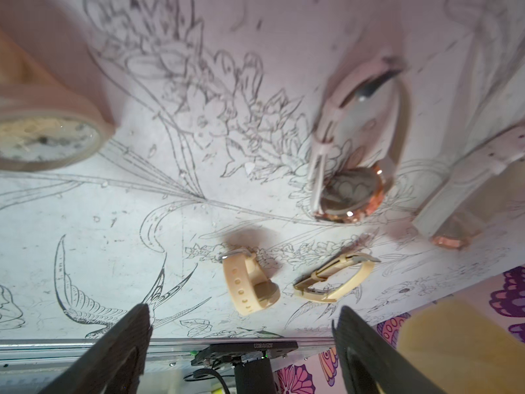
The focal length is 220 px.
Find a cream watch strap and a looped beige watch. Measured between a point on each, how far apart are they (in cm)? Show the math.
Cream watch strap: at (253, 292), depth ≈ 12.6 cm
Looped beige watch: at (345, 260), depth ≈ 18.1 cm
Gap across the image ≈ 7.8 cm
Depth gap = 18.1 - 12.6 = 5.5 cm
Straight-line distance = sqrt(gap across the image^2 + depth gap^2) = sqrt(7.8^2 + 5.5^2) = 9.5 cm
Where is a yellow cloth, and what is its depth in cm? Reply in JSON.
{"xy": [454, 345], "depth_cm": 13.5}
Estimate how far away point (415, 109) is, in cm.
10.1
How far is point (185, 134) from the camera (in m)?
0.088
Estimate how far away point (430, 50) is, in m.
0.083
